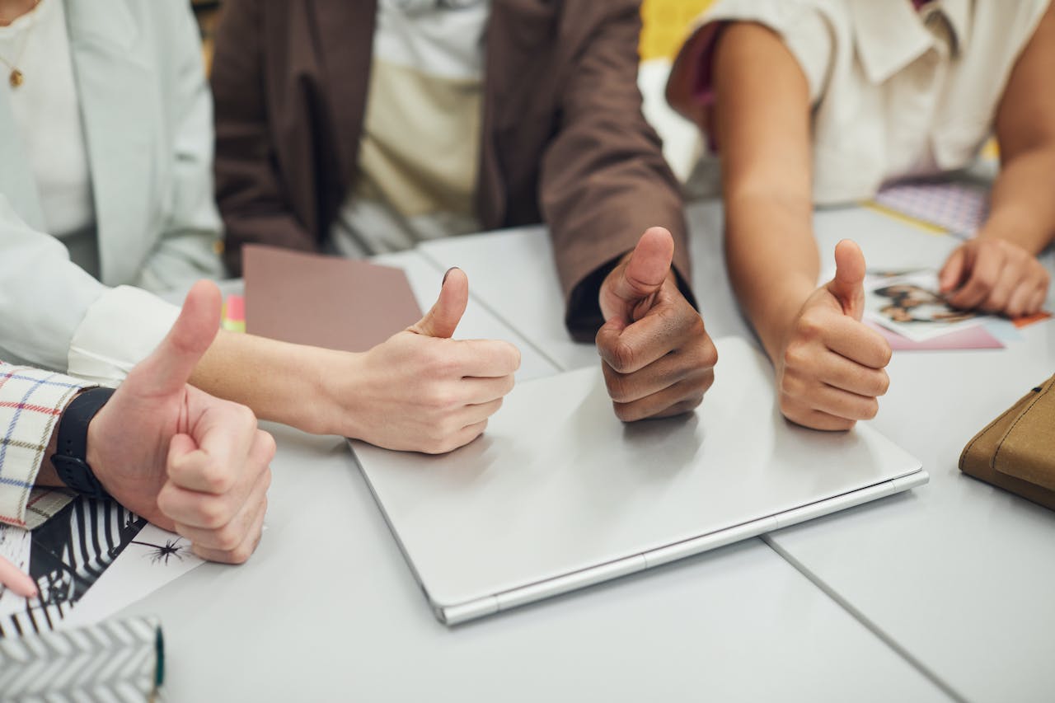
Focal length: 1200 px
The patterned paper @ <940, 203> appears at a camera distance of 1.29 m.
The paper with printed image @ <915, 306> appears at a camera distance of 1.03 m.
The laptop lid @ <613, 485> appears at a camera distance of 0.78 m.
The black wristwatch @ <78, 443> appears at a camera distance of 0.76 m.
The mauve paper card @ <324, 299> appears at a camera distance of 0.99 m.
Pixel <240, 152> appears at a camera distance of 1.31 m.
